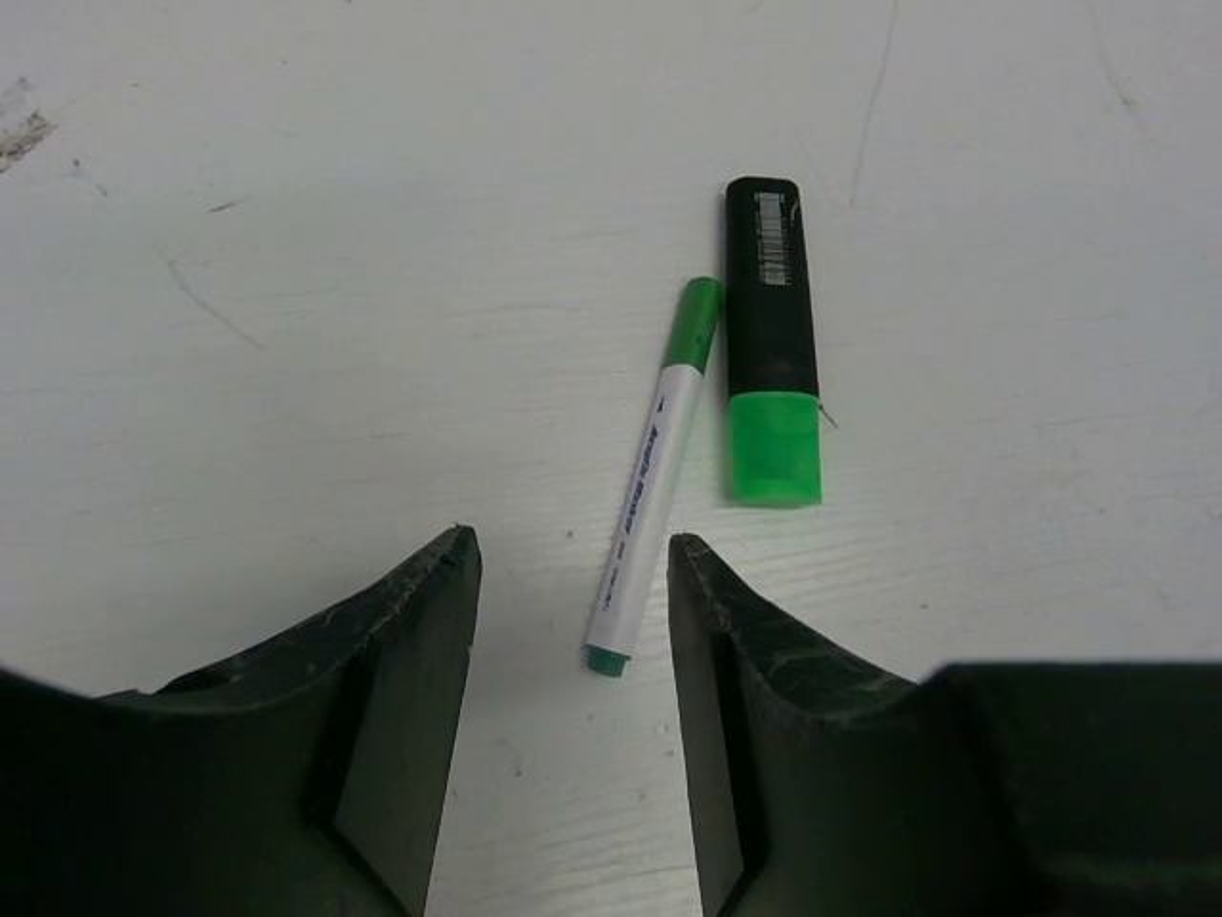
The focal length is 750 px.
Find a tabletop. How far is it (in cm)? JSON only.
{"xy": [289, 230], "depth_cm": 23.1}
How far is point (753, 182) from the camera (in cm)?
23.8
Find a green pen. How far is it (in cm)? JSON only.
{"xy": [648, 488], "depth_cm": 22.4}
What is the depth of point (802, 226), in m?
0.239
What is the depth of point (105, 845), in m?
0.046
